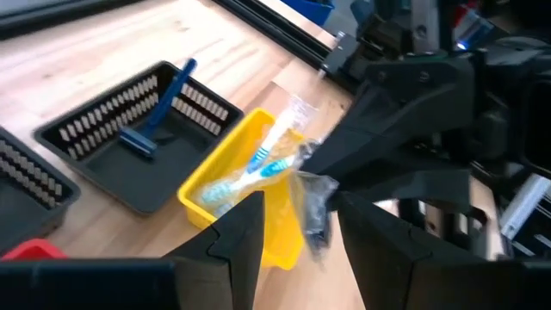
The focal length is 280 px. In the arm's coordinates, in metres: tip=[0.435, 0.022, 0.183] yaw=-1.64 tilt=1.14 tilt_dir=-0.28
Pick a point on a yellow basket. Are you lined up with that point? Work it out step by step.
Yellow basket: pixel (219, 184)
Spot straight below the gripper: below the image
Error right in the image ~ -0.012 m
Error up in the image ~ 0.098 m
Image right, in the arm's axes = (cos(yaw), sin(yaw)) = (cos(-1.64), sin(-1.64)) = (-0.069, -0.998)
Image up, in the arm's axes = (-sin(yaw), cos(yaw)) = (0.998, -0.069)
Move = error right * image right + error up * image up = -0.012 * (-0.069, -0.998) + 0.098 * (0.998, -0.069) = (0.099, 0.005) m
New position = tip + move = (0.435, 0.022) + (0.099, 0.005) = (0.534, 0.027) m
Distance to move = sqrt(0.099**2 + 0.005**2) = 0.099 m
Lined up (within 0.02 m)? 0.099 >= 0.02, so no
